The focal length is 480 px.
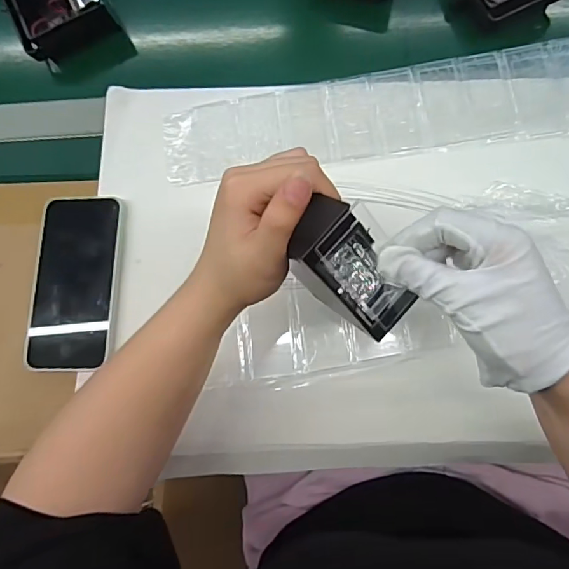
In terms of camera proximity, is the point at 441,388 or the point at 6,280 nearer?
the point at 441,388

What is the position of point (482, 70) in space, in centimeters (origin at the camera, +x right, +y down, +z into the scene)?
(19.7, -21.3, 44.5)

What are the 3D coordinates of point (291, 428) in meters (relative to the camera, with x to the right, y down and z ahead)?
(0.009, 0.131, 0.463)

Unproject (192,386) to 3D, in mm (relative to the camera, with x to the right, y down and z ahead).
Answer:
(-60, 67, 344)

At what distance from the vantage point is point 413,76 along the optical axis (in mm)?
456

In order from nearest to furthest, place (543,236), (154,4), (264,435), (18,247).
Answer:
(543,236) → (264,435) → (18,247) → (154,4)

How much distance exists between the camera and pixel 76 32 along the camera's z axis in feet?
1.70

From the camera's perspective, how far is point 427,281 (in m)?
0.27

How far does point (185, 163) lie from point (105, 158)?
8.2 centimetres

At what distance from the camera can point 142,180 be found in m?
0.48

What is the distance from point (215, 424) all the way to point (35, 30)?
0.43m

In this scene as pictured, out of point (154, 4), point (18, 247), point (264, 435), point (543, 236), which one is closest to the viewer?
point (543, 236)

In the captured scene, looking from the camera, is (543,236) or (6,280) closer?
(543,236)

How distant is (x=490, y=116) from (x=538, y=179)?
0.08 metres

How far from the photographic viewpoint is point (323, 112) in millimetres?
463

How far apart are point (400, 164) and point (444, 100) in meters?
0.08

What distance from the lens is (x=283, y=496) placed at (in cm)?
53.9

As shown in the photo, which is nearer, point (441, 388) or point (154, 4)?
point (441, 388)

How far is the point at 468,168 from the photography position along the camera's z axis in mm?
441

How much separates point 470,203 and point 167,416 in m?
0.30

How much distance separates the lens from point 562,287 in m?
0.40

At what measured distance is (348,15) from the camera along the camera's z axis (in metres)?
0.52
